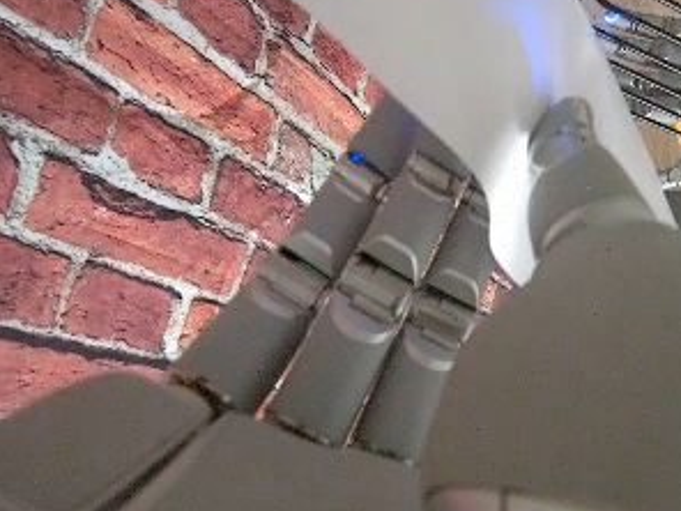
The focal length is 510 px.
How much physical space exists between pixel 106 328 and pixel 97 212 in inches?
3.60

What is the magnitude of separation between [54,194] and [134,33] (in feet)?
0.485

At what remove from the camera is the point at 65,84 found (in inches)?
18.91

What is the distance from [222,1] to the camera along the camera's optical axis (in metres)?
0.566

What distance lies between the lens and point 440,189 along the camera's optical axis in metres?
0.118

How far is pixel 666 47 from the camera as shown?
0.436 meters

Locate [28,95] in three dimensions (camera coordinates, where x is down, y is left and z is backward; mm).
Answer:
(-106, 224, -462)

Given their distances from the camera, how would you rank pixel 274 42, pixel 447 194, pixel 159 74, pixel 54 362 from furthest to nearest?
1. pixel 274 42
2. pixel 159 74
3. pixel 54 362
4. pixel 447 194

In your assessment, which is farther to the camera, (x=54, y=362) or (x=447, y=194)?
(x=54, y=362)

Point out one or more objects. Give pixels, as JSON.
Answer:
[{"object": "white file", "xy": [392, 8]}]

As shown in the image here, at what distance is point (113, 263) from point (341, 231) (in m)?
0.434

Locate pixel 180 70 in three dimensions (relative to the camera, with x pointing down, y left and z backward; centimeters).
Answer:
(-15.4, 13.9, -54.3)

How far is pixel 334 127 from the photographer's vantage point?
669mm

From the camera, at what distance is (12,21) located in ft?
1.509

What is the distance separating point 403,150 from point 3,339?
432mm

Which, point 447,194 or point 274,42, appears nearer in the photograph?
point 447,194

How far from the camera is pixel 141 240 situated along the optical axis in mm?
518

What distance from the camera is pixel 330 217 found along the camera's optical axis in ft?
0.377
